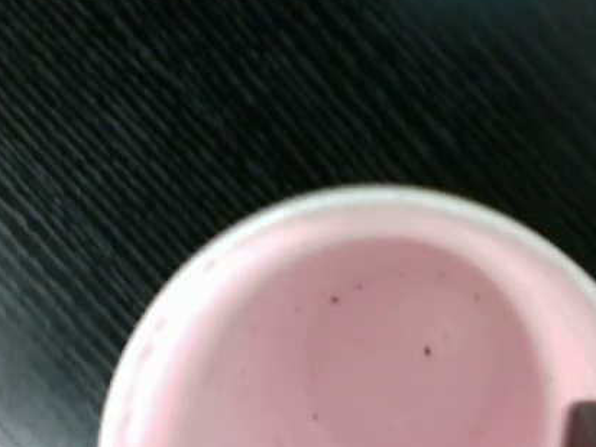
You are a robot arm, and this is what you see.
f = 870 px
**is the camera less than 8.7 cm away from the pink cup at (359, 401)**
no

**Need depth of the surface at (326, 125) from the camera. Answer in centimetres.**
22.1 cm

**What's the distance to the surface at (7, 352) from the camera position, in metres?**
0.237 m

